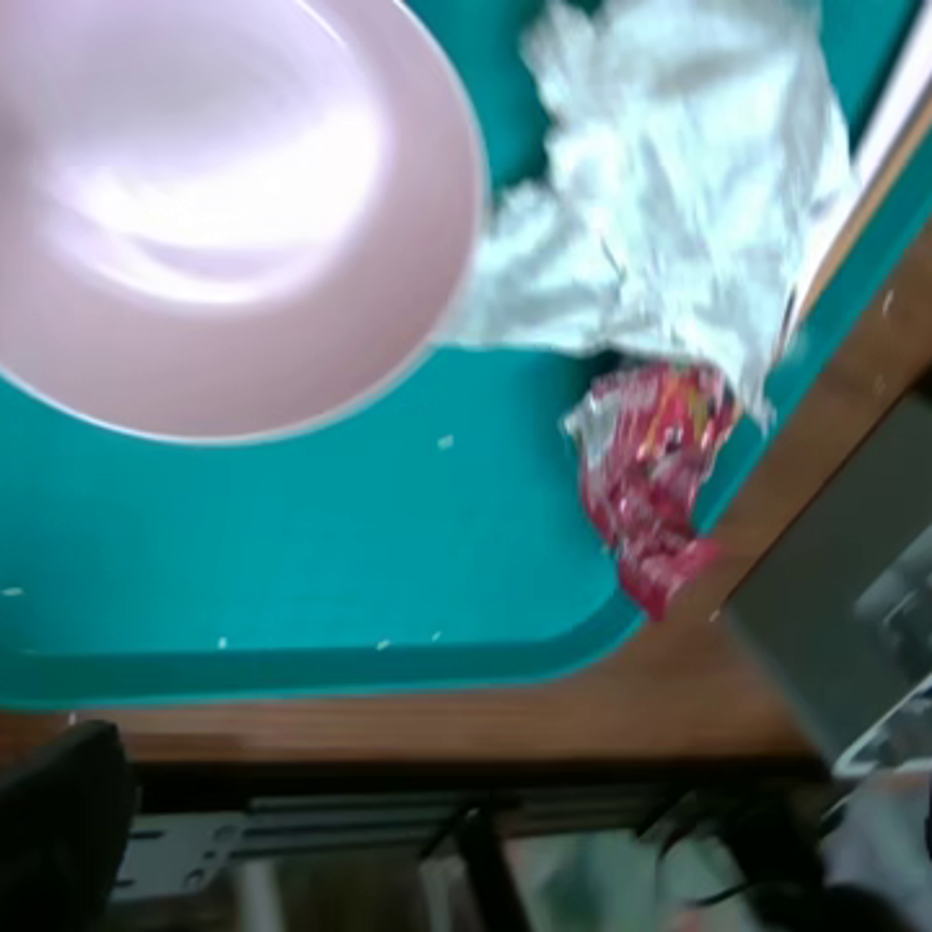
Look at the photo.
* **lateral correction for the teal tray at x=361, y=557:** Left
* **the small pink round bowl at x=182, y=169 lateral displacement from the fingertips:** Left: 89 millimeters
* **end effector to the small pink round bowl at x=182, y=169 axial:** 153 millimeters
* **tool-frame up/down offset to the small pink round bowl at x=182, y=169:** Up: 47 millimeters
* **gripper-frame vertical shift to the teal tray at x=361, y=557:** Down: 106 millimeters
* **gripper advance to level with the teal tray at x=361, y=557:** 212 millimeters
